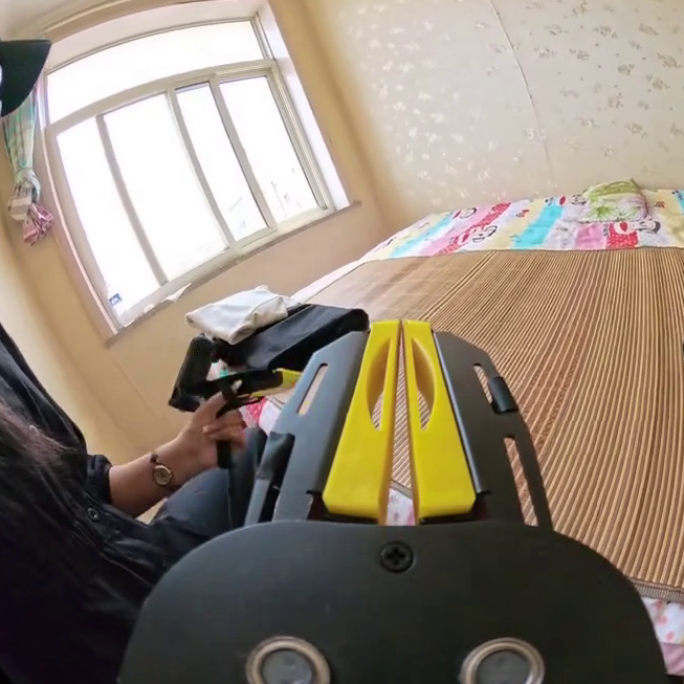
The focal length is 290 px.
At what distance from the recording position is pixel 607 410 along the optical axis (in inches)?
9.08

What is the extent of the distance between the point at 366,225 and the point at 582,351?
5.581 feet

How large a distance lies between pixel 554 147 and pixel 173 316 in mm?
1991

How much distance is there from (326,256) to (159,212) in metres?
0.999

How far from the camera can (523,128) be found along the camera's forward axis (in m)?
0.926

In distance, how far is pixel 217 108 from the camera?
1.392 meters

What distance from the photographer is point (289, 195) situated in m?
1.725

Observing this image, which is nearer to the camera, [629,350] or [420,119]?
[629,350]

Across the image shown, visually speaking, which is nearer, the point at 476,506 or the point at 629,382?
the point at 476,506

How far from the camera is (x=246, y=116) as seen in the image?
149.5 cm

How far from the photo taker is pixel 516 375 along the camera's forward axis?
35.5cm

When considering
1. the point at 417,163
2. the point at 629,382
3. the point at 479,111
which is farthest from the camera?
the point at 417,163

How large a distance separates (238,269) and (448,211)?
4.004 feet

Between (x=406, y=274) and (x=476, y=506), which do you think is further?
(x=406, y=274)

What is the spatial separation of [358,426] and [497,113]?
1.554 meters

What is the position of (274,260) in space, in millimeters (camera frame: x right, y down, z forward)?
(-385, -451, 1604)

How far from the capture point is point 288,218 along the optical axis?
174.5 cm

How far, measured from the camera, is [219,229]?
1526 mm

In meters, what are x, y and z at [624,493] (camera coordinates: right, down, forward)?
(0.242, 0.142, 0.158)

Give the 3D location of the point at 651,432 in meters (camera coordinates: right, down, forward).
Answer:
(0.304, 0.097, 0.177)

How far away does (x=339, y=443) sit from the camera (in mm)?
74

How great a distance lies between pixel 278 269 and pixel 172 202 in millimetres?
721

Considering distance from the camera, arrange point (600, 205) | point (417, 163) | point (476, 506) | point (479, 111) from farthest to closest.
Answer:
point (417, 163), point (479, 111), point (600, 205), point (476, 506)
